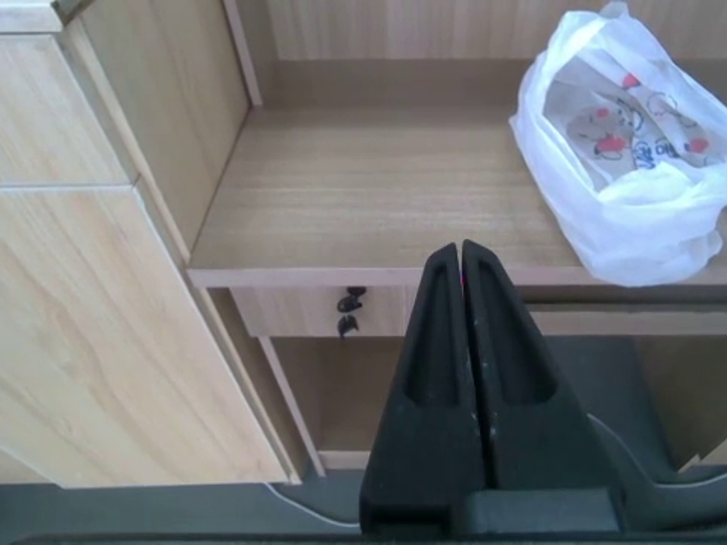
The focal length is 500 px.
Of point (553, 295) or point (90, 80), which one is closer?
point (90, 80)

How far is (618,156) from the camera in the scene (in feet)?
1.912

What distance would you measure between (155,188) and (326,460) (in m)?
0.686

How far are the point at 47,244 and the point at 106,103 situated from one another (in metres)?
0.153

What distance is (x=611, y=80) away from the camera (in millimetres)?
578

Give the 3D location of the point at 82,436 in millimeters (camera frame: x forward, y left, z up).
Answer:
(757, 398, -236)

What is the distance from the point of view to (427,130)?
2.042 ft

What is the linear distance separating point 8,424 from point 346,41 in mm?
705

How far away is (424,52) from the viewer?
2.425ft

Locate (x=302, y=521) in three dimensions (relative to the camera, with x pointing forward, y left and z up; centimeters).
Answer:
(96.0, 11.2, -47.3)

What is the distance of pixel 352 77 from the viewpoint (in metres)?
0.717

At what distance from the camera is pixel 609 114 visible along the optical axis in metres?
0.610

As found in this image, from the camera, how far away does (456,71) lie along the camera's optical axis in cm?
71.7

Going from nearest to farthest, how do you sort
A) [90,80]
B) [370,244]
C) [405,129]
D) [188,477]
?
[90,80]
[370,244]
[405,129]
[188,477]

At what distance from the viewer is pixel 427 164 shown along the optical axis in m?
0.582

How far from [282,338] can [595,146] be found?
46.8cm

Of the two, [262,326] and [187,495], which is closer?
[262,326]

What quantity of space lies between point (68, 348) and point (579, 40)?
65.5 centimetres

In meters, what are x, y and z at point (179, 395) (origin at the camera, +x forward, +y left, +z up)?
(0.665, 0.232, -0.158)

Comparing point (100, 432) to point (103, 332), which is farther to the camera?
point (100, 432)

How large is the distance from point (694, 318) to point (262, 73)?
607mm

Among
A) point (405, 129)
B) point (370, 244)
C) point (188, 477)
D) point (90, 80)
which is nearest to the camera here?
point (90, 80)

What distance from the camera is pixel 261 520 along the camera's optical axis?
0.969 meters
